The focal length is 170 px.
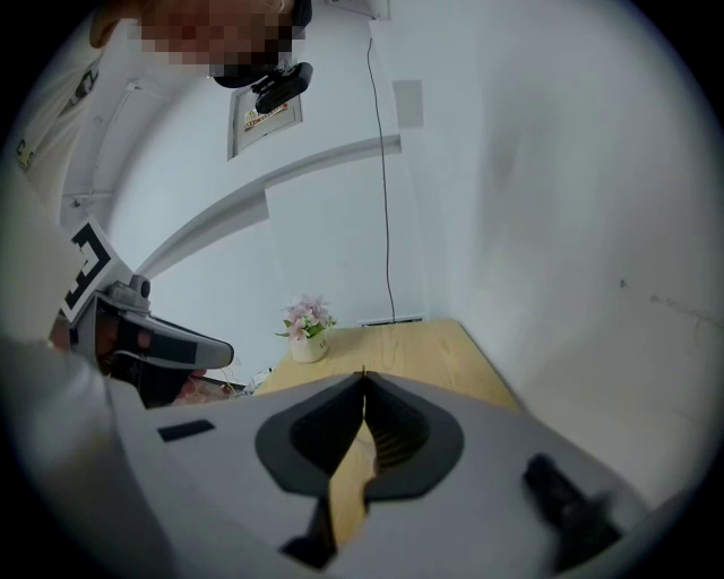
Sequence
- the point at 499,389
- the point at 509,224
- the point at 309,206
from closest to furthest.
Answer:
the point at 509,224 < the point at 499,389 < the point at 309,206

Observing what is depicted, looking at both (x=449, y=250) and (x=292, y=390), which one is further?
(x=449, y=250)

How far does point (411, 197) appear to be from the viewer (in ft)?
2.126

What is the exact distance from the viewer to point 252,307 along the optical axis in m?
1.008

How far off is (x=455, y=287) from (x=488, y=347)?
0.883ft

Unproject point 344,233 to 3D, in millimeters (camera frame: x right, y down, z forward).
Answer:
(-87, -237, 726)

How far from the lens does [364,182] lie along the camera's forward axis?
65.9 cm

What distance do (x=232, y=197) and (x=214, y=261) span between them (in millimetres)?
519

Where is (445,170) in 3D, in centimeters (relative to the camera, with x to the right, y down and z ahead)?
(26.4, -38.5, 46.5)

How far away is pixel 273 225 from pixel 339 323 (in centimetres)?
59.2

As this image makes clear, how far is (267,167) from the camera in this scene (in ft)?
2.081

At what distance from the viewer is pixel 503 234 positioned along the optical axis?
28.0cm

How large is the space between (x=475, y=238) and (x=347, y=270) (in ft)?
1.724

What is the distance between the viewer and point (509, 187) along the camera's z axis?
0.741 ft

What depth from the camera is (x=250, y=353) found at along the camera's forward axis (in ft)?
3.710

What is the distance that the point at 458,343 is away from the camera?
1.548 feet

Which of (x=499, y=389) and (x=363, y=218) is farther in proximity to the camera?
(x=363, y=218)

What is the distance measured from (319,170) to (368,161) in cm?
21.9

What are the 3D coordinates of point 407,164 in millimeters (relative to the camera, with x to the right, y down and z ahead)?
(179, -508, 606)

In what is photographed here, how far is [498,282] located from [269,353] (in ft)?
4.376

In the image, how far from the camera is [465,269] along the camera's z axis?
0.497 metres

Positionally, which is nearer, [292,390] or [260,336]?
[292,390]

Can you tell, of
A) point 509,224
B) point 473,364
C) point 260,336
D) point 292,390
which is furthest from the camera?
point 260,336
